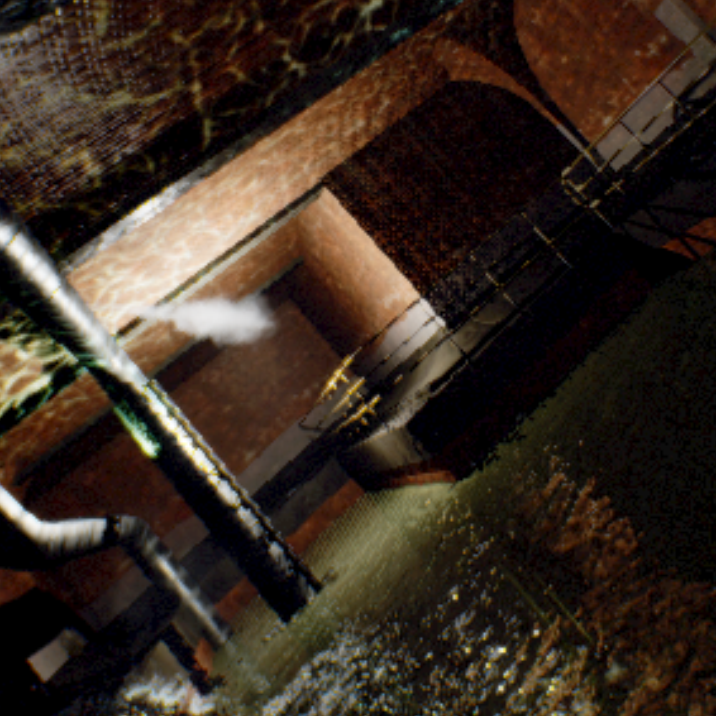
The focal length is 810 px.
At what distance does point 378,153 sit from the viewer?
15.9 m

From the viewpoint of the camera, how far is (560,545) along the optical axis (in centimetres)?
1285

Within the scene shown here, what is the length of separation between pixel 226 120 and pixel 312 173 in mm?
5231

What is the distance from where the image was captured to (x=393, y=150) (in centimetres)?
1591

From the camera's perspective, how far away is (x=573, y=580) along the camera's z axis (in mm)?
12789

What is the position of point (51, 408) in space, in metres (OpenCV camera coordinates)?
(-6.21, 0.85, 17.63)

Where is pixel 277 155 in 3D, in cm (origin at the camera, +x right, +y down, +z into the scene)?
(-137, -354, 1365)

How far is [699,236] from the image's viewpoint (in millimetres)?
12066

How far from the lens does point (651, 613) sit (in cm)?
1254

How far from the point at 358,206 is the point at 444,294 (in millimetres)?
2413

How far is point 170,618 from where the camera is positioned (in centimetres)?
1676

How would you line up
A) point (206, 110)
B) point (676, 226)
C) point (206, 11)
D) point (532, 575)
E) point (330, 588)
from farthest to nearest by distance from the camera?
1. point (330, 588)
2. point (532, 575)
3. point (676, 226)
4. point (206, 110)
5. point (206, 11)

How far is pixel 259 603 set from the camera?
21.8m

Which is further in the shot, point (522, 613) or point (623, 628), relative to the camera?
point (522, 613)

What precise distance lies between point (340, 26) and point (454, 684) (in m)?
13.8

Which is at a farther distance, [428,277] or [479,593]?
[479,593]

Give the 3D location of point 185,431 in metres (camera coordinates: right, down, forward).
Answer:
(-2.85, 1.09, 14.40)

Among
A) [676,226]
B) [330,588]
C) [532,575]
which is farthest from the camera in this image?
[330,588]

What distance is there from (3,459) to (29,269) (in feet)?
33.2

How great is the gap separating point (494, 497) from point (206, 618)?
8.41 meters

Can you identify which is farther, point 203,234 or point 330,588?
point 330,588

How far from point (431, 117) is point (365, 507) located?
1092cm

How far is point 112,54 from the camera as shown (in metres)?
7.58
